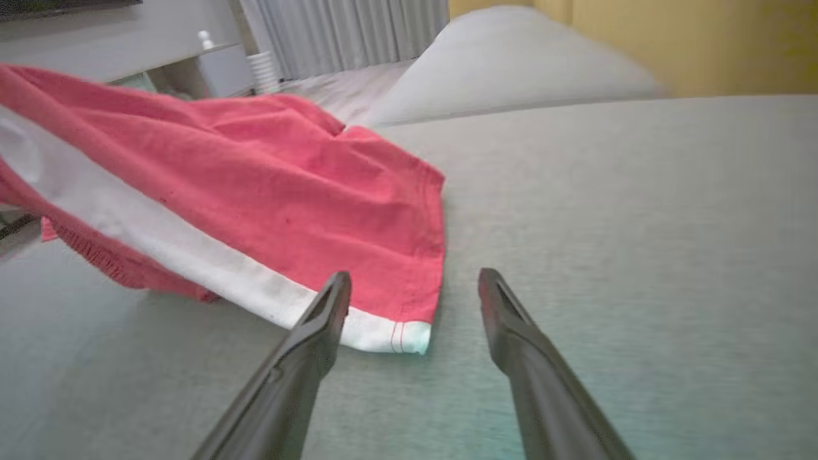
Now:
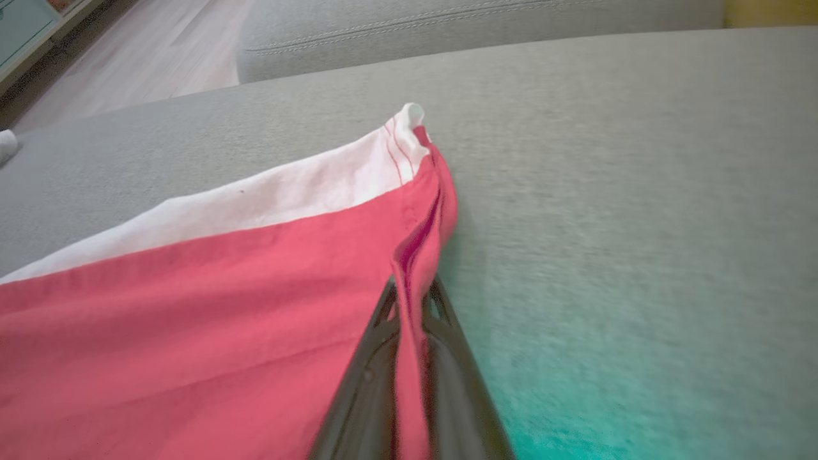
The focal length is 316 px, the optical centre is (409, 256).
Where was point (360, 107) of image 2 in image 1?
[478, 117]
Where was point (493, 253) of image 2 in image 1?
[561, 138]
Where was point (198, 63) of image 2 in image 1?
hidden
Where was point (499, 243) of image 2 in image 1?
[563, 136]
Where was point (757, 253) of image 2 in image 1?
[662, 131]
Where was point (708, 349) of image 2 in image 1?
[647, 147]
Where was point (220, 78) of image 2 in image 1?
hidden
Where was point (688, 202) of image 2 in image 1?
[635, 124]
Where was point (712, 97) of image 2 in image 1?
[642, 106]
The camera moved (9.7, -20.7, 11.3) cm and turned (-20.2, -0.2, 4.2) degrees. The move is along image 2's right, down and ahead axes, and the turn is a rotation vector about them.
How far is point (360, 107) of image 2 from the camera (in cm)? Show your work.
Same point in image 1: (478, 117)
Lens distortion: small
With the camera's turn undone = (478, 117) rotated by (20.2, 0.2, -4.2) degrees = (480, -56)
Disparity in y = -56 − 107 = -163 px
Pixels from centre = -56 − 256 = -312 px
Depth = (focal length × move down − pixels from centre × move ahead) / disparity = (316 × (-20.7) − (-312) × 11.3) / (-163) = (-6541.2 − (-3525.6)) / (-163) = -3015.6 / (-163) = 18.5 cm
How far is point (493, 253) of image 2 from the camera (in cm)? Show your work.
Same point in image 1: (561, 138)
Lens distortion: small
With the camera's turn undone = (561, 138) rotated by (20.2, 0.2, -4.2) degrees = (584, -31)
Disparity in y = -31 − 253 = -284 px
Pixels from centre = -31 − 256 = -287 px
Depth = (focal length × move down − pixels from centre × move ahead) / disparity = (316 × (-20.7) − (-287) × 11.3) / (-284) = (-6541.2 − (-3243.1)) / (-284) = -3298.1 / (-284) = 11.6 cm
